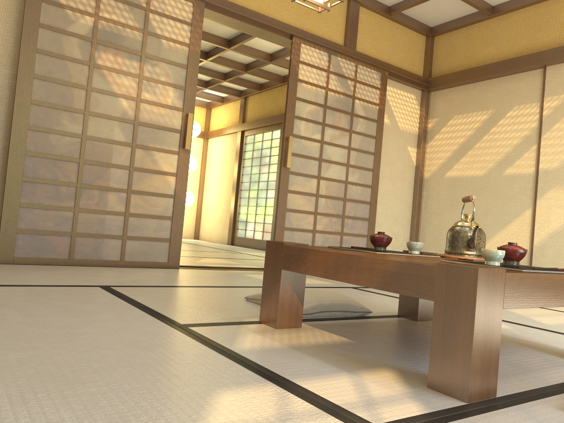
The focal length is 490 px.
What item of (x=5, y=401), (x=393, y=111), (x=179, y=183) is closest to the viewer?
(x=5, y=401)

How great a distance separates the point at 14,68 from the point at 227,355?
9.66ft

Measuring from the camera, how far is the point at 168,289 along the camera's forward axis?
277 cm

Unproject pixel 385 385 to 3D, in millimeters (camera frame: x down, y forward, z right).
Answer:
(480, 1350, 287)

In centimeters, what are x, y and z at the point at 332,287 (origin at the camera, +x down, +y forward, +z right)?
(57, 364, 38)

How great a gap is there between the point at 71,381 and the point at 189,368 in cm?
31

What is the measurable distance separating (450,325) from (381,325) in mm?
960

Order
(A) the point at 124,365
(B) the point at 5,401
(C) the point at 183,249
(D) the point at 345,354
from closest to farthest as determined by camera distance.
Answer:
(B) the point at 5,401
(A) the point at 124,365
(D) the point at 345,354
(C) the point at 183,249

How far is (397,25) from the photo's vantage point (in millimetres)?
5655

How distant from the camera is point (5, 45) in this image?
338cm

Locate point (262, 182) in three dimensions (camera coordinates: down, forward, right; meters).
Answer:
(-0.52, 8.81, -0.34)

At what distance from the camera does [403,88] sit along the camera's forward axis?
5.75 m

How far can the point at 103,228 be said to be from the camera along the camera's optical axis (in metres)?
3.70

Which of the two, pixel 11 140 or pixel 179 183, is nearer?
pixel 11 140

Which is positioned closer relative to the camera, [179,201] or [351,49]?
[179,201]

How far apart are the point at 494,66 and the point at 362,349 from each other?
443 cm

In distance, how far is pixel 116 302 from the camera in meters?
2.23

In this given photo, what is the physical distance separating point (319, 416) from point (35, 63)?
3.30 m

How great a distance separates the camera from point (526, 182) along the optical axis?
487 centimetres

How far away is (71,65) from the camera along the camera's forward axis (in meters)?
3.54

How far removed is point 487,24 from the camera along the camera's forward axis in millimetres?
5366

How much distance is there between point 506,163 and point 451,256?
3351mm
